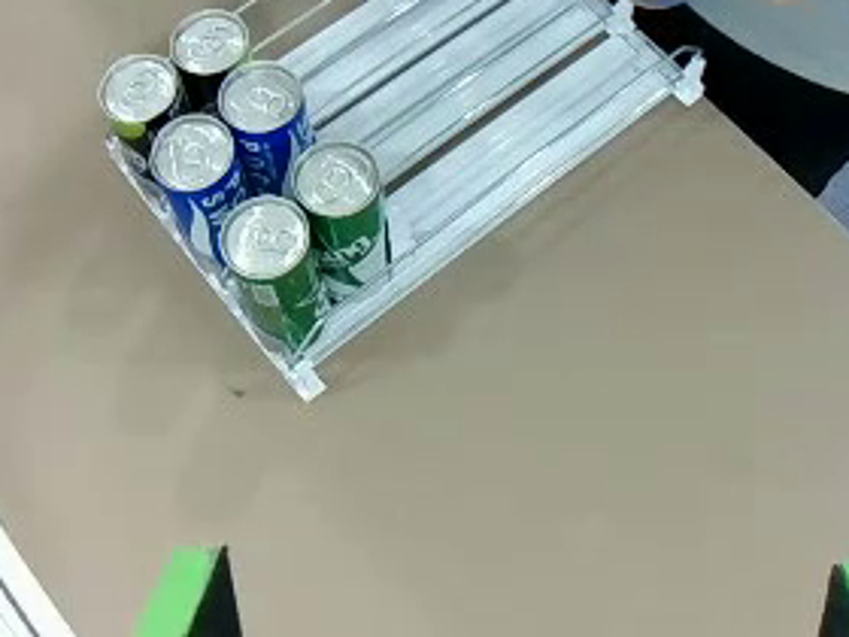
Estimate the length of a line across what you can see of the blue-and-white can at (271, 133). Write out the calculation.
Real span ~ 7.7 cm
Opposite edges: (248, 64), (287, 179)
Apparent span = sqrt((287 - 248)**2 + (179 - 64)**2) = 121 px
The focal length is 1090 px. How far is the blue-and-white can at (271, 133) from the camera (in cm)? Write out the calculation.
Depth = focal length * real span / apparent span = 1090 * 7.7 / 121 = 69.4 cm
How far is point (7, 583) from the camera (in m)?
0.777
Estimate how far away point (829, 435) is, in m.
0.720
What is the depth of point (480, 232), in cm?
76.3
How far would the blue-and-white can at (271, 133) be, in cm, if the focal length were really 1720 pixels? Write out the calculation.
Depth = focal length * real span / apparent span = 1720 * 7.7 / 121 = 109.5 cm
